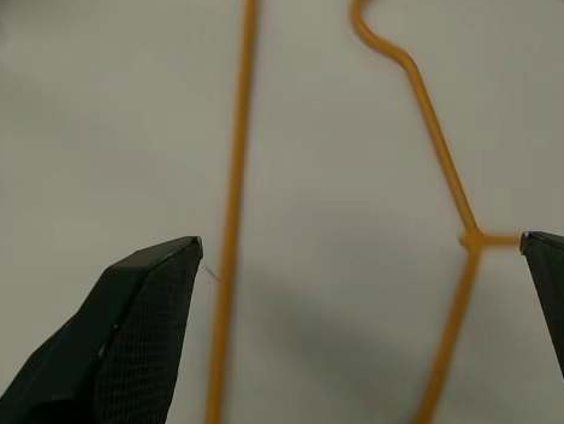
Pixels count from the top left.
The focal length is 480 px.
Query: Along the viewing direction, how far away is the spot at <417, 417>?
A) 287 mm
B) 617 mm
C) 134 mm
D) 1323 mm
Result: C
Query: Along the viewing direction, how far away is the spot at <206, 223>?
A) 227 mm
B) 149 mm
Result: B
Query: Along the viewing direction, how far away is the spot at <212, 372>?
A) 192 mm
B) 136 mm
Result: B
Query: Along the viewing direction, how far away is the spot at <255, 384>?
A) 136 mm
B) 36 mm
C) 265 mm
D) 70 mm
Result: A
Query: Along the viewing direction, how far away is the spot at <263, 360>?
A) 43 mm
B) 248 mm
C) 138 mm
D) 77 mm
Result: C
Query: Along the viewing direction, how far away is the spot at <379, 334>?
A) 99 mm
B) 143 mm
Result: B
